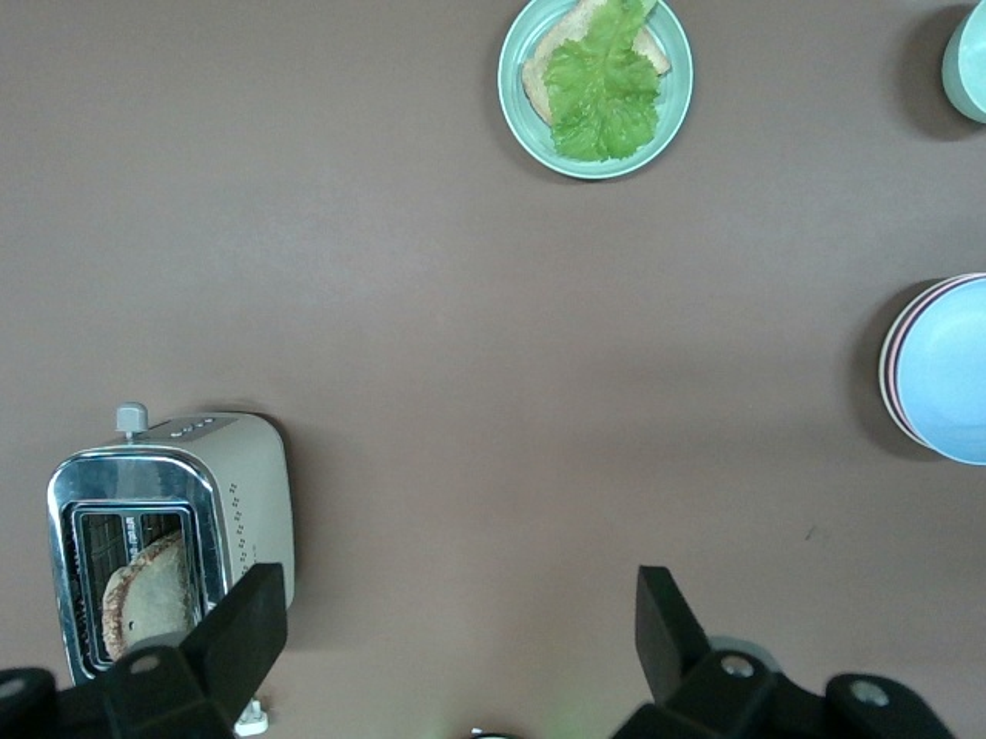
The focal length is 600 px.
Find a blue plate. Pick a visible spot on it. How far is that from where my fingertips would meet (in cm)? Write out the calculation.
Where the fingertips would meet: at (460, 601), depth ≈ 16.4 cm
Blue plate: at (943, 350), depth ≈ 65.0 cm
Ahead = object depth - fingertip depth = 65.0 - 16.4 = 48.6 cm
Right of the fingertips ≈ 50.0 cm
Down from the fingertips ≈ -9.1 cm
Distance = sqrt(ahead^2 + right^2 + down^2) = sqrt(48.6^2 + 50.0^2 + (-9.1)^2) = 70.3 cm
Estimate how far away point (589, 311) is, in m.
0.657
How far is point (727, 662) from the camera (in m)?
0.106
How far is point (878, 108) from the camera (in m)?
0.629
